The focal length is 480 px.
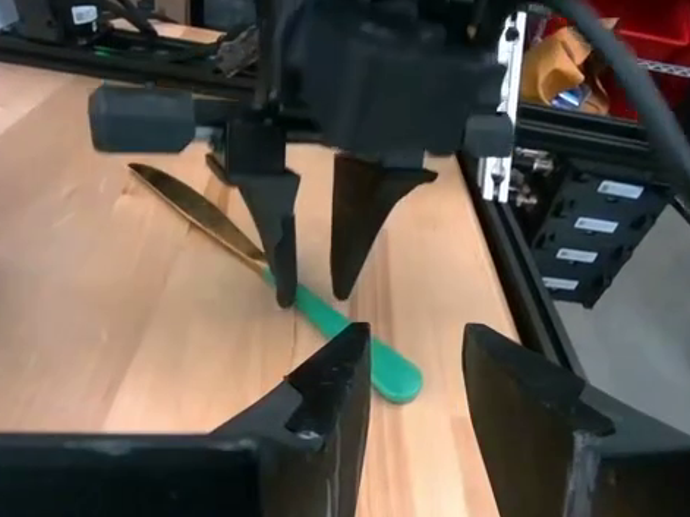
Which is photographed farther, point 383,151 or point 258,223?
point 258,223

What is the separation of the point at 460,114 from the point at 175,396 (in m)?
0.160

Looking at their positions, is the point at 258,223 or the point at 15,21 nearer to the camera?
the point at 258,223

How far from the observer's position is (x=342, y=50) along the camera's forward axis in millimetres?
141

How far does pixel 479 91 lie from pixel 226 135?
97 mm

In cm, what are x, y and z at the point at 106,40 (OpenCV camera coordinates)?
(-21.2, -19.4, 42.7)

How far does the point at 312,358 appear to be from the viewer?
86 mm

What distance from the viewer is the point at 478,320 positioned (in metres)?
0.270

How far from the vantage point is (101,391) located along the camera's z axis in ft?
0.652

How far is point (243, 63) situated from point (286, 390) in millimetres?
379

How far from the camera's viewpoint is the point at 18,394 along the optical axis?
0.192 m

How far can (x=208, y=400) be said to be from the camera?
20.4 cm

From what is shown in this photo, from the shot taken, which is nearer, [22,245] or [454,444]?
[454,444]

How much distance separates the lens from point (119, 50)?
0.413 meters

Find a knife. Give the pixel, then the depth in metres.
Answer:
(271, 265), 0.227 metres

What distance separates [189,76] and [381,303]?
0.873 feet

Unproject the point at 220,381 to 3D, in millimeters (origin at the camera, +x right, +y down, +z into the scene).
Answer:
(-55, 55, 212)

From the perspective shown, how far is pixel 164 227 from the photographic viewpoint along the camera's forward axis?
0.928 feet
